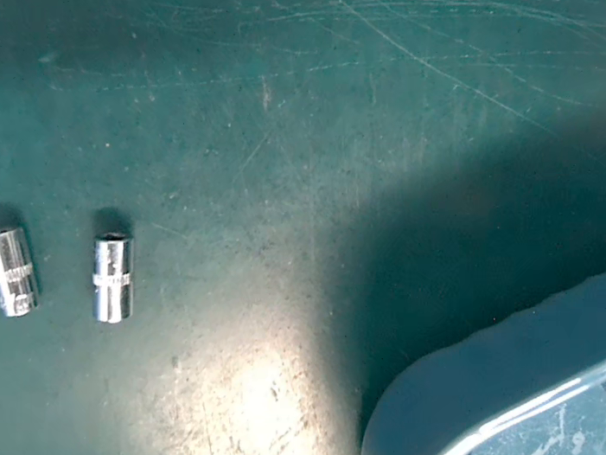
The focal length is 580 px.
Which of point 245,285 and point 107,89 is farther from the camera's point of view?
point 245,285

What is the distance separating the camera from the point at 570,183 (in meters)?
0.214

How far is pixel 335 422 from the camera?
228mm

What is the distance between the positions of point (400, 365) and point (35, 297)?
129mm

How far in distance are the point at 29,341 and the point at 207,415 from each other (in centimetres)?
6.5

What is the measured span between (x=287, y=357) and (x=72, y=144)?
0.102 m

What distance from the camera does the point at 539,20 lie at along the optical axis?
19.6cm

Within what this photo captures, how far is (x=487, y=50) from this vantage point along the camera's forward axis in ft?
0.644

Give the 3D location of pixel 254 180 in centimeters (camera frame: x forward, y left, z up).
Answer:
(19.9, 1.6, 1.6)

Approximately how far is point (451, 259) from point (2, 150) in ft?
0.516

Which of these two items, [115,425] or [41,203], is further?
[115,425]

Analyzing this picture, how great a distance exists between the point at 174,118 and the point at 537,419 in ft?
0.569

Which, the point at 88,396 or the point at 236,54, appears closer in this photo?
the point at 236,54

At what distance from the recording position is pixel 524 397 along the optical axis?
6.97 inches

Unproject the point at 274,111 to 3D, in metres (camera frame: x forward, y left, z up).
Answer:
(0.193, 0.009, 0.037)

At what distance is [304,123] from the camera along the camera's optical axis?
7.70 inches

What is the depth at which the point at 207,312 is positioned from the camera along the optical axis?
0.688 feet

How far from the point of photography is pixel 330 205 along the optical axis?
0.671 ft

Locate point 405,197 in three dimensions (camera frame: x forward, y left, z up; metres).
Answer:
(0.207, -0.037, 0.011)

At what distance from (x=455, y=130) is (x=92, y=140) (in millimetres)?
124

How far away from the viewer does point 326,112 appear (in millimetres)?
196
